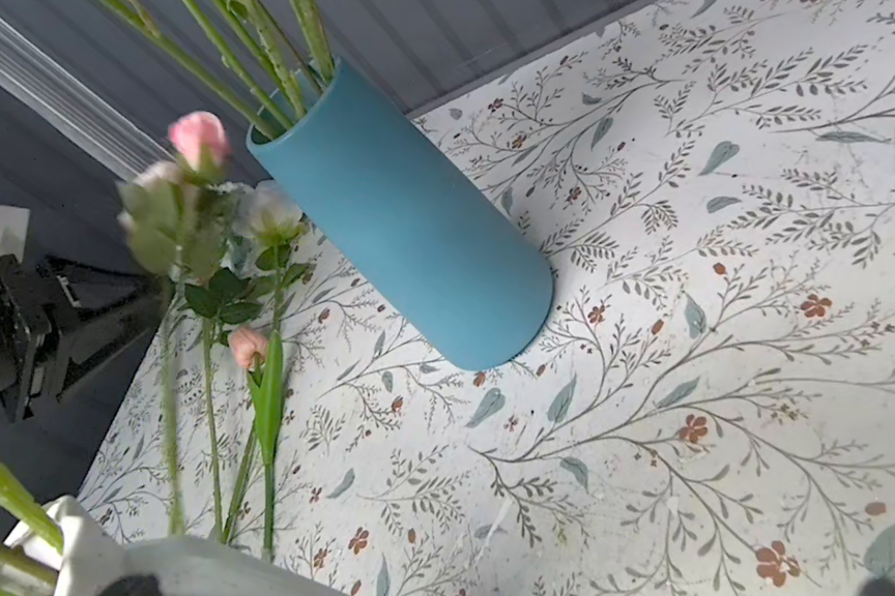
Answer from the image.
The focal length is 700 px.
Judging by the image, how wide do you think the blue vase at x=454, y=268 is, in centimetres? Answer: The blue vase at x=454, y=268: about 8.4 centimetres.
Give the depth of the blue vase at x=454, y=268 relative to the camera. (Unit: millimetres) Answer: The camera is 430 millimetres from the blue vase at x=454, y=268.
